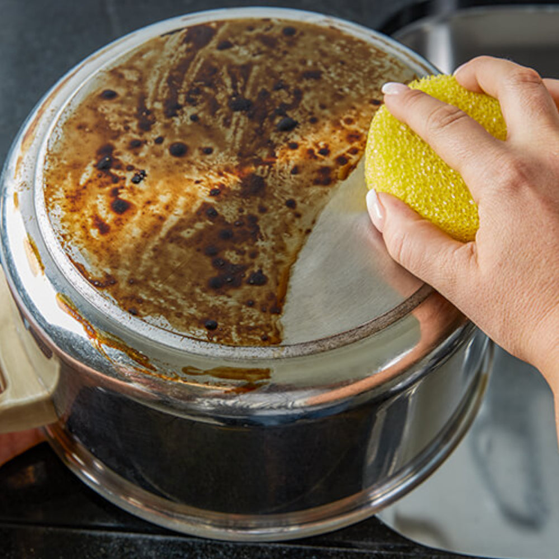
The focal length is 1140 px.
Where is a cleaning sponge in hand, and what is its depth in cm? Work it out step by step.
Pixel: (423, 164)
Endpoints: (423, 217), (440, 75)
Apparent size = √((440 − 423)² + (217 − 75)²) = 143 px
Actual size ≈ 6.7 cm
Depth = focal length × actual size ÷ apparent size = 1140 × 6.7 ÷ 143 = 53.4 cm
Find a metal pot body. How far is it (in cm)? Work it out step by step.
Pixel: (268, 453)
Endpoints: (70, 467), (465, 430)
Apparent size = √((465 − 70)² + (467 − 430)²) = 397 px
Actual size ≈ 19.8 cm
Depth = focal length × actual size ÷ apparent size = 1140 × 19.8 ÷ 397 = 56.9 cm
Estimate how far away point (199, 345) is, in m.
0.519
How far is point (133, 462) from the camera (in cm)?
57.0
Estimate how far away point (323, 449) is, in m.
0.543
